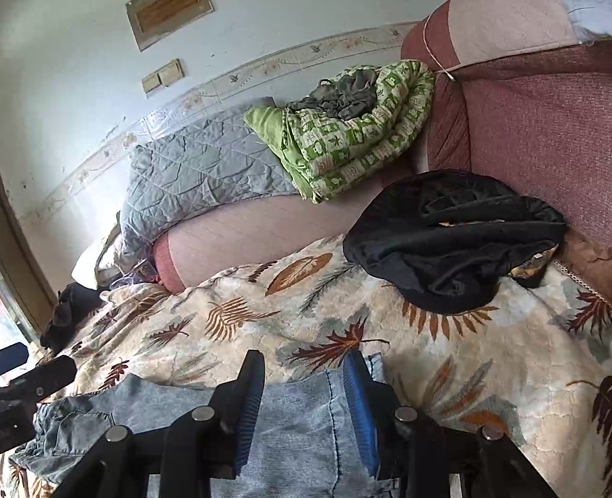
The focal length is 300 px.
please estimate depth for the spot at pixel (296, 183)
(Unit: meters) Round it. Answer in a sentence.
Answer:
Relative to the camera, the spot at pixel (296, 183) sits at a depth of 0.70 meters.
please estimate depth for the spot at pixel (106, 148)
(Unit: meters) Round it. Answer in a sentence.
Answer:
Relative to the camera, the spot at pixel (106, 148) sits at a depth of 0.97 meters.
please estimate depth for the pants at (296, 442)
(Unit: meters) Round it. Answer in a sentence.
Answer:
Relative to the camera, the pants at (296, 442) sits at a depth of 0.24 meters.
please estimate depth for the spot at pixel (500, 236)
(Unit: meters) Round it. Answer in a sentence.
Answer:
Relative to the camera, the spot at pixel (500, 236) sits at a depth of 0.38 meters.
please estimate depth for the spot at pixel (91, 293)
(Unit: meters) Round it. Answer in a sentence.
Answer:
Relative to the camera, the spot at pixel (91, 293) sits at a depth of 0.85 meters.
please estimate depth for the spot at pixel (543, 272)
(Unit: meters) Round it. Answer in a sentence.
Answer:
Relative to the camera, the spot at pixel (543, 272) sits at a depth of 0.32 meters.
